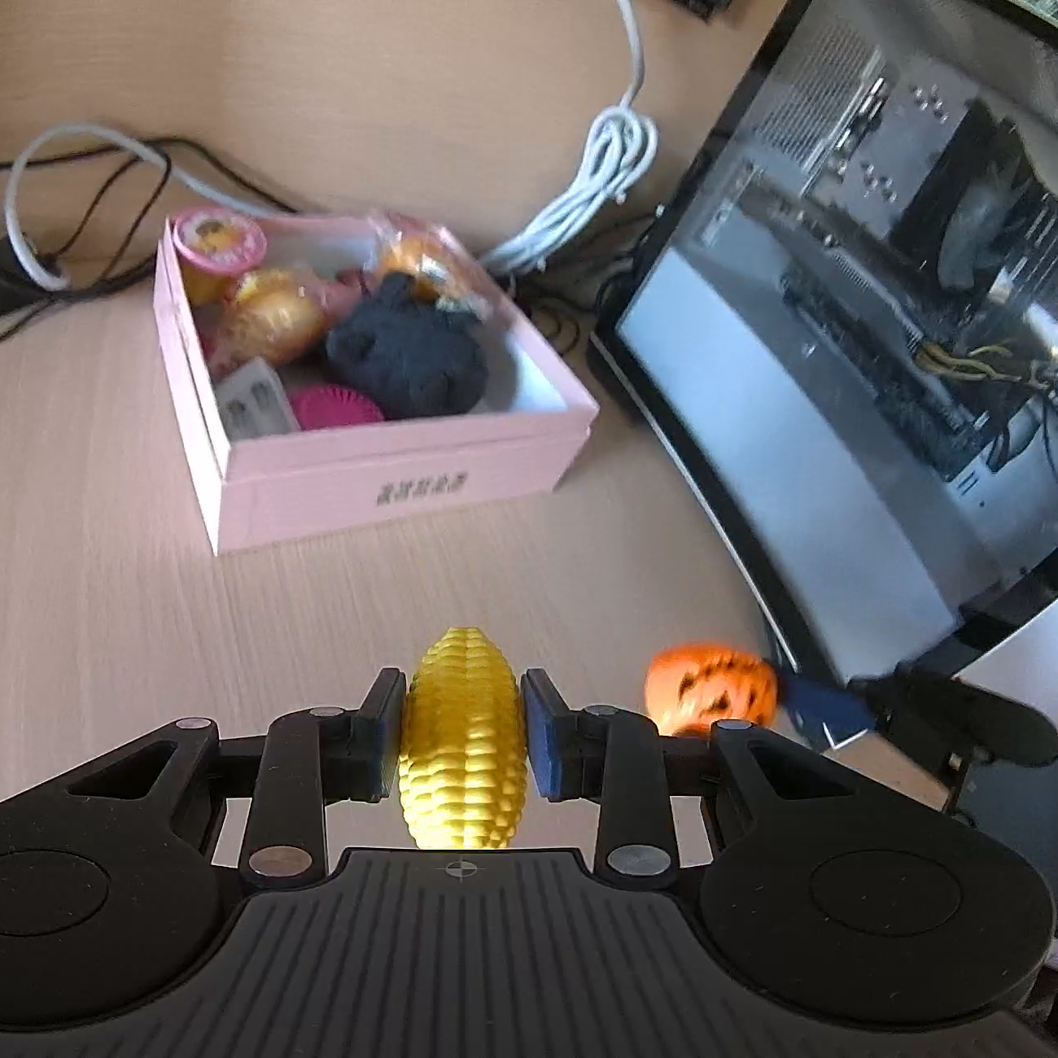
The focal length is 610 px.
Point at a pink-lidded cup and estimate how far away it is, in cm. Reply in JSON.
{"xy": [218, 241], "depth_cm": 29.0}
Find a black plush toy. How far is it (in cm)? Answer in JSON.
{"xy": [408, 354], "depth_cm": 29.7}
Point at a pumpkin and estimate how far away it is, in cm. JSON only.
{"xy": [709, 688], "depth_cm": 20.6}
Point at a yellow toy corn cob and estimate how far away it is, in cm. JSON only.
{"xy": [465, 740], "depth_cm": 12.2}
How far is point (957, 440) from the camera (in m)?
0.30
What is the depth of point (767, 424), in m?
0.35
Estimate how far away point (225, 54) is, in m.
0.27
